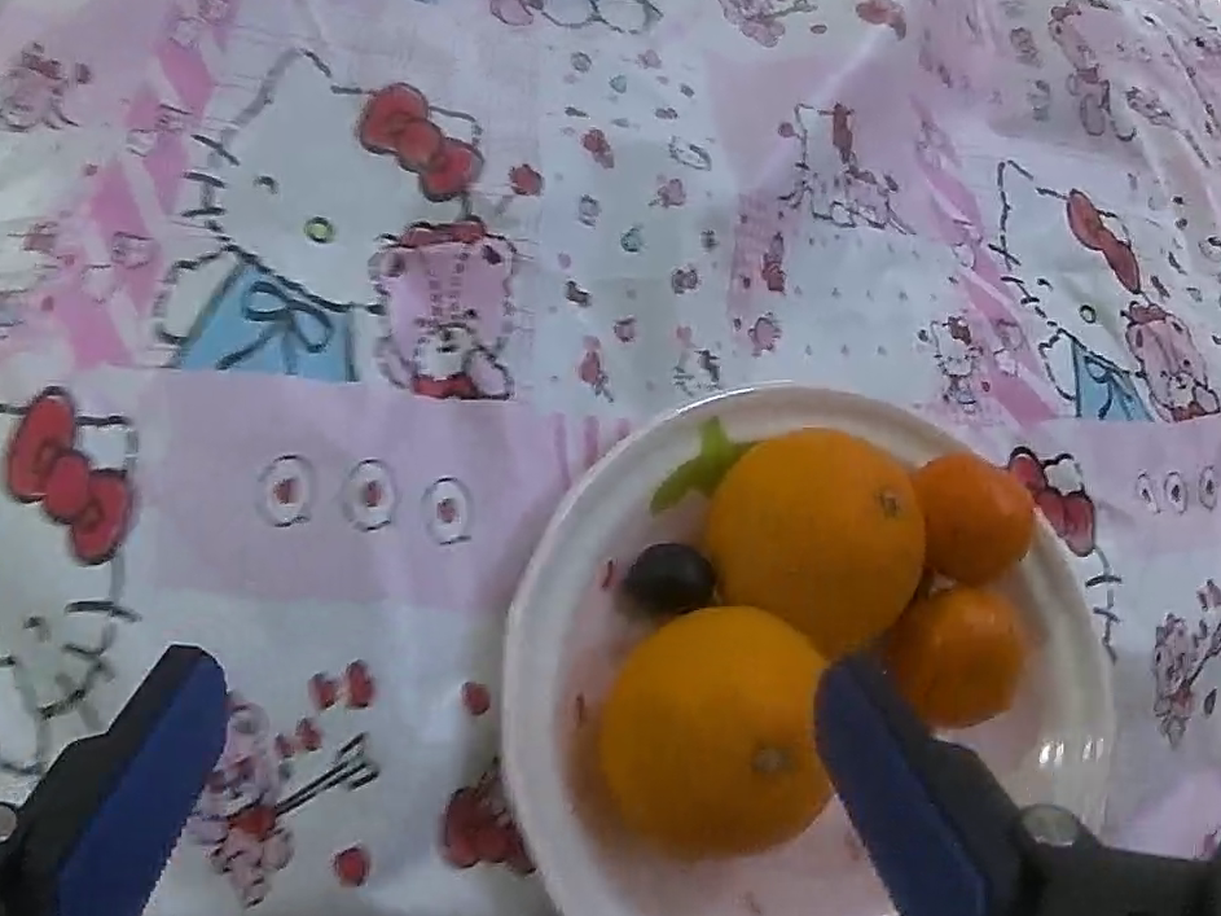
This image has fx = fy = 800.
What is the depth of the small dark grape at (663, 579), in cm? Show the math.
Physical span ~ 2.5 cm
Edge pixels: (624, 579), (715, 579)
Apparent span = 715 - 624 = 91 px
Depth = focal length * physical span / apparent span = 800 * 2.5 / 91 = 22.0 cm
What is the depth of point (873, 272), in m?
0.28
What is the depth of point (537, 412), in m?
0.23
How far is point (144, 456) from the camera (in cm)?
19.5
